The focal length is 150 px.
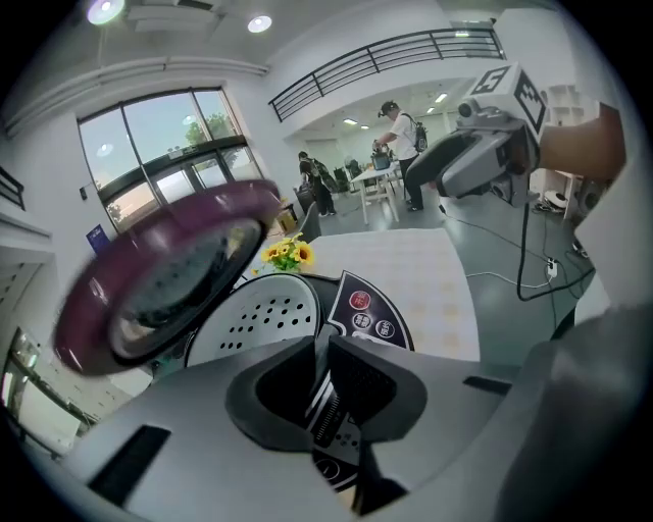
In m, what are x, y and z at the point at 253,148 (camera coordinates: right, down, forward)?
(-1.744, -2.883, 3.215)

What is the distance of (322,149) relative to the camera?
5087 mm

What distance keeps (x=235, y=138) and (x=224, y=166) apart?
886 mm

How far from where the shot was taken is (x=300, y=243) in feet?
1.69

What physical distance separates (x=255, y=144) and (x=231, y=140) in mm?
611

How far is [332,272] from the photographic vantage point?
0.54 m

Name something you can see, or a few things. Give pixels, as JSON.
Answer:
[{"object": "control panel", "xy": [369, 311]}]

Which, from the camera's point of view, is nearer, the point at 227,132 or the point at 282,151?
the point at 227,132

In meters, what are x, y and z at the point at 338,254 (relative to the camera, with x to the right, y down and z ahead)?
(0.064, -0.030, 0.628)

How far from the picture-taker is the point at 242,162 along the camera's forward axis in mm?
3198

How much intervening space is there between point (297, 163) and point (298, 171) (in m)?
0.27

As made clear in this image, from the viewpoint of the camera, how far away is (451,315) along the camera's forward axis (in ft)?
0.86

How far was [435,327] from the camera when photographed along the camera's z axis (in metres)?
0.26

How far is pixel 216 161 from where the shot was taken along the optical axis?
2666 mm

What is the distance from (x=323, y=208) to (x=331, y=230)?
1.22m

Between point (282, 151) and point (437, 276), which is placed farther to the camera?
point (282, 151)

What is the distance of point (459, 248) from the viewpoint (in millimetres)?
1325

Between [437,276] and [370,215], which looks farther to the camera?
[370,215]
